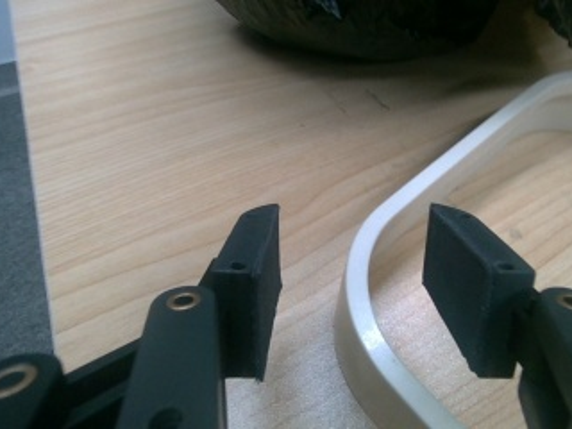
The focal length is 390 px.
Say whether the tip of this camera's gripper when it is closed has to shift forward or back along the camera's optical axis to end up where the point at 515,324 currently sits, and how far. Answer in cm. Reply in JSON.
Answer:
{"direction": "back", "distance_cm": 4.4}

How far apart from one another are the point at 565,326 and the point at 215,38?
25.5 cm

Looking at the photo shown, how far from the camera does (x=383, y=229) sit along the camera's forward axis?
5.08 inches

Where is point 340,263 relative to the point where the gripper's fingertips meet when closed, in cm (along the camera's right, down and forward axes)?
(0.3, 1.1, 3.3)

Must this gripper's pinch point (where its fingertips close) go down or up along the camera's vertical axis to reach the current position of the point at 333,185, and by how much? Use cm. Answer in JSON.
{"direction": "up", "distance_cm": 2.0}

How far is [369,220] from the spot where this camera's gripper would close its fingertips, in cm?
2.0

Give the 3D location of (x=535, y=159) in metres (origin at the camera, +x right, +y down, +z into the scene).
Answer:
(0.117, -0.026, 0.174)

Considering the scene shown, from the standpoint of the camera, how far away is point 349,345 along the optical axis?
0.356 feet

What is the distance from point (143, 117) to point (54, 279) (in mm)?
96

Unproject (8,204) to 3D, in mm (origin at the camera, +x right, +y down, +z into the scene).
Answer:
(-669, -24, 982)

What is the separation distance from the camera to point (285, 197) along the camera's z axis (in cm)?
16.7

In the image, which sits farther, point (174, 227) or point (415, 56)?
point (415, 56)

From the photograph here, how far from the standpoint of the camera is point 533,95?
0.161 meters

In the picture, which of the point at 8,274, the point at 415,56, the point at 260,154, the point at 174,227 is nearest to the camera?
the point at 174,227

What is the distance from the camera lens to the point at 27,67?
0.243m

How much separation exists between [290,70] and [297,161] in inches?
3.04

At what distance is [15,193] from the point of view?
100.3cm

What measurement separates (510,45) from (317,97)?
136 millimetres

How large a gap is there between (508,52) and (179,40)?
21.0 centimetres

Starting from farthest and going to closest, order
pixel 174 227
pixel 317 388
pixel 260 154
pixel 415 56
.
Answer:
pixel 415 56 > pixel 260 154 > pixel 174 227 > pixel 317 388

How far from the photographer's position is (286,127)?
196mm

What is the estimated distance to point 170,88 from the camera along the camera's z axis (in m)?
0.222

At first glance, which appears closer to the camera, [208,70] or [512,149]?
[512,149]

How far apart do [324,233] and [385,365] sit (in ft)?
0.224

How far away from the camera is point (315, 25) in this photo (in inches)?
7.15

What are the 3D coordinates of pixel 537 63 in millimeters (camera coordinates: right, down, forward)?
(153, -92, 224)

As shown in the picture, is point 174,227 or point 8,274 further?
point 8,274
